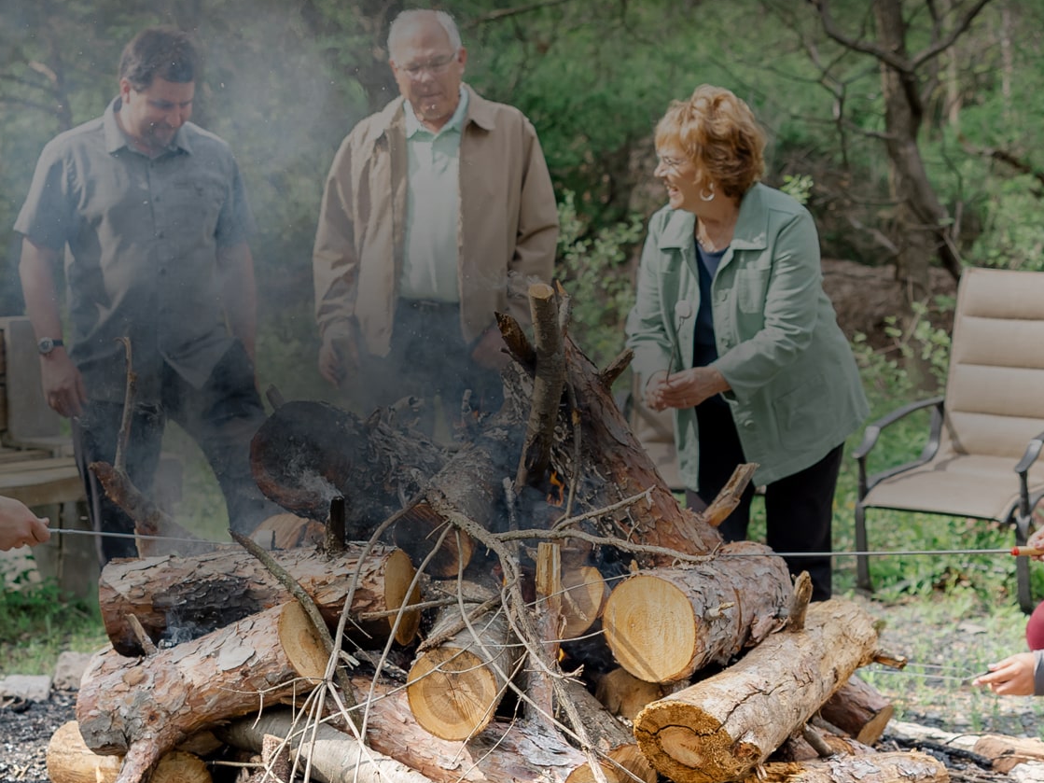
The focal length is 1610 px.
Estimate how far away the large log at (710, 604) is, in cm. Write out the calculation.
Opposite edges: (606, 641), (796, 583)
Real span ≈ 34.8 cm
Span in the image = √((796 - 606)² + (641 - 583)²) = 199 px
Depth = focal length · real span / span in the image = 1610 · 34.8 / 199 = 281.5 cm
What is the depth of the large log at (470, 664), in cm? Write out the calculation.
Opposite edges: (496, 607), (432, 734)
Real span ≈ 24.1 cm
Span in the image = √((496 - 432)² + (734 - 607)²) = 142 px
Depth = focal length · real span / span in the image = 1610 · 24.1 / 142 = 273.2 cm
